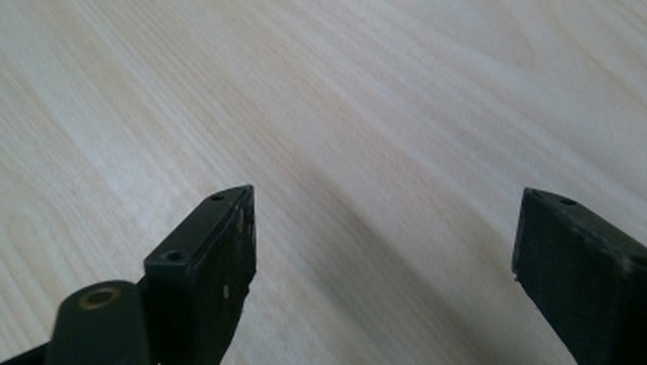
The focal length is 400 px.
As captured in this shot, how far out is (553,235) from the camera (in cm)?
7.9

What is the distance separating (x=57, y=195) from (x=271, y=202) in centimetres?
8.1

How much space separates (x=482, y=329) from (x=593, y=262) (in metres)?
0.054

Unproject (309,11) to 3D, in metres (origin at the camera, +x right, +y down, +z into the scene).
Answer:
(-0.005, -0.061, 0.142)

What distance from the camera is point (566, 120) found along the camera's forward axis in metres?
0.118

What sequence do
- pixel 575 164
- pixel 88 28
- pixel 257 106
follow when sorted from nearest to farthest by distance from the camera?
1. pixel 575 164
2. pixel 257 106
3. pixel 88 28

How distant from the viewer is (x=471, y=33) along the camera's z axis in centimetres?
12.9

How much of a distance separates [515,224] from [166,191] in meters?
0.115

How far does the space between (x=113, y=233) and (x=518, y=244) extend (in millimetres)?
131

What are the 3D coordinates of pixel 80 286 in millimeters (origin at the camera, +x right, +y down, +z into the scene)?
(-83, 36, 140)

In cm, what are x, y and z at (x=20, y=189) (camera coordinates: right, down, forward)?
(-11.1, 0.3, 15.1)

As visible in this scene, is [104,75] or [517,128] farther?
[104,75]

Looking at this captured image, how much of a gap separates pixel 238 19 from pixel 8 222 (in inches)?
4.41

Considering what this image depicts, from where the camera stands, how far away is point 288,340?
12.3 centimetres

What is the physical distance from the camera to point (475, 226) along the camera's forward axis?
118 mm

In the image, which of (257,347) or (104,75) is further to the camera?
(104,75)

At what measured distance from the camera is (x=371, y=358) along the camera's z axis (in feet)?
0.384

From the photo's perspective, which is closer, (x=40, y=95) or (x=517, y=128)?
(x=517, y=128)

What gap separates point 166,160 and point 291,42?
2.39 inches

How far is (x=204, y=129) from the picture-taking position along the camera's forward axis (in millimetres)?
141

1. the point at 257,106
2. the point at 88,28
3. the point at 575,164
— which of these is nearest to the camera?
the point at 575,164

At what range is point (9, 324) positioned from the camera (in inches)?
5.59

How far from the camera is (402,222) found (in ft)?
0.402
